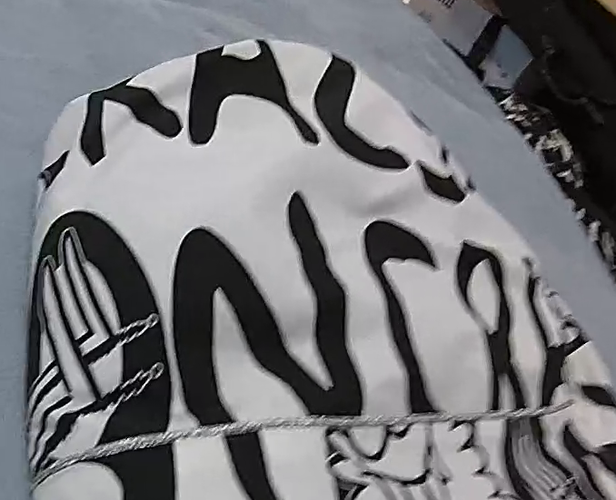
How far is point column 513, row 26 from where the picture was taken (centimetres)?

99.8 cm.

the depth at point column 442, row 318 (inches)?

9.5 in.

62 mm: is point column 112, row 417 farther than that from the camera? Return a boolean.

True

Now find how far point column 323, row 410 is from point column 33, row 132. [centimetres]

21.3 cm.

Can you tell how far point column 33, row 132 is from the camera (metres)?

0.275 m.

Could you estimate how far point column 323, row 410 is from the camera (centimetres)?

17.9 cm.

